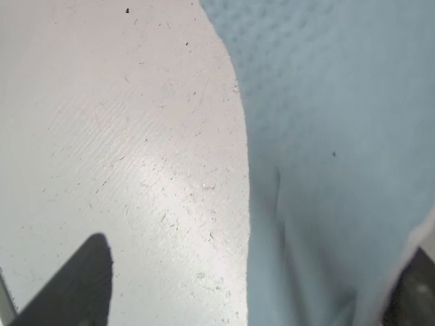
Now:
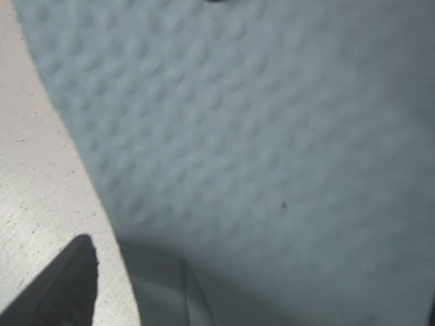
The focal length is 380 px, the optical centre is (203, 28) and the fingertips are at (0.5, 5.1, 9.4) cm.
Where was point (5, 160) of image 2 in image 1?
[150, 121]
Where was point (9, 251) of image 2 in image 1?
[154, 192]
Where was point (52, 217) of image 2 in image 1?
[184, 168]
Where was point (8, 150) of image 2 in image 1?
[152, 113]
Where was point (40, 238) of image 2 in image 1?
[176, 184]
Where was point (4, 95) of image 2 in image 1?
[148, 70]
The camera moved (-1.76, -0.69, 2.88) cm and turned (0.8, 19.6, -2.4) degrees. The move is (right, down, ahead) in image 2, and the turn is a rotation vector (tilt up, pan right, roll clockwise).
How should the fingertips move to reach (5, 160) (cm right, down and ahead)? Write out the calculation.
Same point in image 1: (150, 121)
Lens distortion: small
With the camera's turn undone = (150, 121) rotated by (-0.8, -19.6, 2.4) degrees = (0, 133)
Disparity in y = 133 - 160 = -27 px
Pixels from centre = 133 - 28 = 105 px
Depth = (focal length * move down - pixels from centre * move ahead) / disparity = (380 * (-0.69) - 105 * 2.88) / (-27) = (-262.2 - 302.4) / (-27) = -564.6 / (-27) = 20.9 cm
Right of the camera: about -11.0 cm
Down from the camera: about 6.8 cm
Offset = (right, down, depth) - fingertips = (-11.0, 6.8, 20.9) - (0.5, 5.1, 9.4) = (-11.5, 1.7, 11.5) cm
If I closed now, would that point be between the fingertips? no
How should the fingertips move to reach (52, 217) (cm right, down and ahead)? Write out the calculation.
Same point in image 1: (184, 168)
Lens distortion: small
With the camera's turn undone = (184, 168) rotated by (-0.8, -19.6, 2.4) degrees = (39, 182)
Disparity in y = 182 - 217 = -35 px
Pixels from centre = 182 - 28 = 154 px
Depth = (focal length * move down - pixels from centre * move ahead) / disparity = (380 * (-0.69) - 154 * 2.88) / (-35) = (-262.2 - 443.52) / (-35) = -705.72 / (-35) = 20.2 cm
Right of the camera: about -8.1 cm
Down from the camera: about 9.4 cm
Offset = (right, down, depth) - fingertips = (-8.1, 9.4, 20.2) - (0.5, 5.1, 9.4) = (-8.6, 4.3, 10.8) cm
If I closed now, would that point be between the fingertips? no
